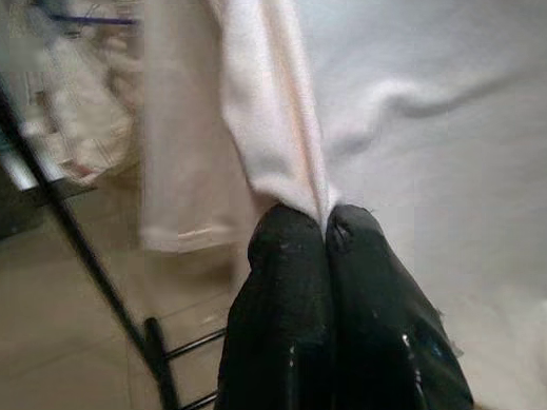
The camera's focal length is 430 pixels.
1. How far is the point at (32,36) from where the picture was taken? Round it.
about 56 centimeters
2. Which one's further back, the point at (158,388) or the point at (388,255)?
the point at (158,388)
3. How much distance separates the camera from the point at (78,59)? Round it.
about 60 centimeters
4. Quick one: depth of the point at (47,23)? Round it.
about 57 centimeters
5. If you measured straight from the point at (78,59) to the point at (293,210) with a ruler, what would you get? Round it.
about 62 centimeters
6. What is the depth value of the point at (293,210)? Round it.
about 8 centimeters
